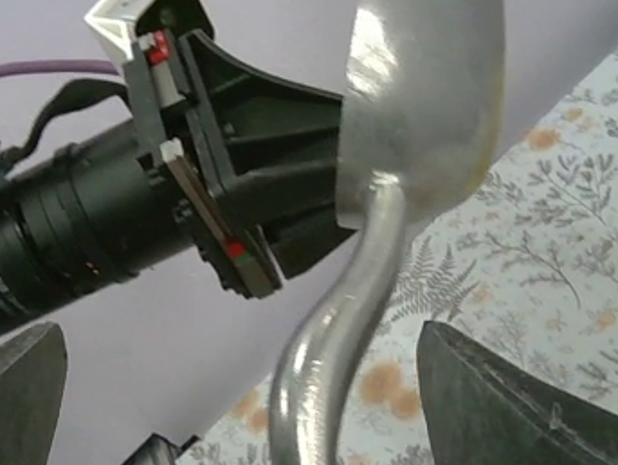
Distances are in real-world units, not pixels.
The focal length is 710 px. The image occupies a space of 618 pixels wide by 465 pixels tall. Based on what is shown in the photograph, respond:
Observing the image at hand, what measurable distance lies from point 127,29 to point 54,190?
0.080 m

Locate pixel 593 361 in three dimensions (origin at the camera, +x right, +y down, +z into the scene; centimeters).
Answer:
(21.5, 9.8, 55.3)

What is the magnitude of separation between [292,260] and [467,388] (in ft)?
0.467

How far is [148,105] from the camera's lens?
9.81 inches

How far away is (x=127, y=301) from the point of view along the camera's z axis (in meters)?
0.711

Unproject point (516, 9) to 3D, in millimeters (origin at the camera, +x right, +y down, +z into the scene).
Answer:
(215, -232, 764)

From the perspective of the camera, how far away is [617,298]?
0.577 meters

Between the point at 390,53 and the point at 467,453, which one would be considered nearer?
the point at 467,453

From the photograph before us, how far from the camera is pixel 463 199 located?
201mm

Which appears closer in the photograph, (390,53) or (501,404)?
(501,404)

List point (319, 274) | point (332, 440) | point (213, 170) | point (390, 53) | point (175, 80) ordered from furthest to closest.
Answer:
point (319, 274) > point (175, 80) > point (213, 170) > point (390, 53) > point (332, 440)

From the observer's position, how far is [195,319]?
753 millimetres

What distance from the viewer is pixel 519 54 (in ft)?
2.587

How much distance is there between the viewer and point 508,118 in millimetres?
812

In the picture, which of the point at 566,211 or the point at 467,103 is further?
the point at 566,211

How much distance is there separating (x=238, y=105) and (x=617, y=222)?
457 mm

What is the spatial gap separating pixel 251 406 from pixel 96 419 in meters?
0.172

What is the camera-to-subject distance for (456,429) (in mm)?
125

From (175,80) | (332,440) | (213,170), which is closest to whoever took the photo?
(332,440)

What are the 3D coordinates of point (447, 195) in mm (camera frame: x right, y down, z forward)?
(37, -10, 195)

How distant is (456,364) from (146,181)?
0.511ft

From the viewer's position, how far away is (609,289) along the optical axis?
1.925 feet

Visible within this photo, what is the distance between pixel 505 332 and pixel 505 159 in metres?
0.218
